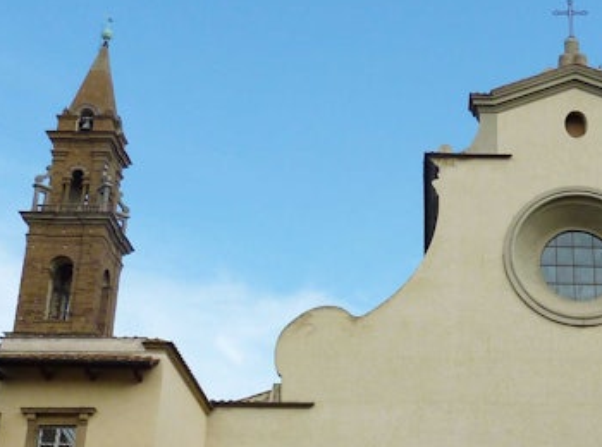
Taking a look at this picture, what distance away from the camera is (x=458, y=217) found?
2479cm

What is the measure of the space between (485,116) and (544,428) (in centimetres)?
812

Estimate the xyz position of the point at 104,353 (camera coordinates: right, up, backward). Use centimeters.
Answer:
(-381, -253, -2029)

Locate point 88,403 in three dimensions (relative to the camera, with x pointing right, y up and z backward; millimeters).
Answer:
(-4136, -3515, -20320)

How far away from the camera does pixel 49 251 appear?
122 feet

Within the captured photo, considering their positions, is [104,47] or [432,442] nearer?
[432,442]

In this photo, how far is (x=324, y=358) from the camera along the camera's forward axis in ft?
77.1

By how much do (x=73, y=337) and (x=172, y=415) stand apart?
8.39 ft

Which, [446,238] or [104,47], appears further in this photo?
[104,47]

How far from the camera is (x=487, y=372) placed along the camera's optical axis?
22917 millimetres

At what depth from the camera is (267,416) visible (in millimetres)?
23078

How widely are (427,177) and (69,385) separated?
36.6ft

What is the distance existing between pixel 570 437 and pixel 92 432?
10.2 meters

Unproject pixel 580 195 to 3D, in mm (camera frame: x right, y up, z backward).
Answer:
(6749, 694, -24763)

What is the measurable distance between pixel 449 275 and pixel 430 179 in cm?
325

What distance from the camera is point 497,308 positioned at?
23.6 metres

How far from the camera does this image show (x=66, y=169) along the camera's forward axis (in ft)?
127

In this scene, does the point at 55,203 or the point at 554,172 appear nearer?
the point at 554,172

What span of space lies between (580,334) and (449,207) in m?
4.40

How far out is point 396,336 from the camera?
23546mm

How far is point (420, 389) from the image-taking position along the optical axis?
2290cm
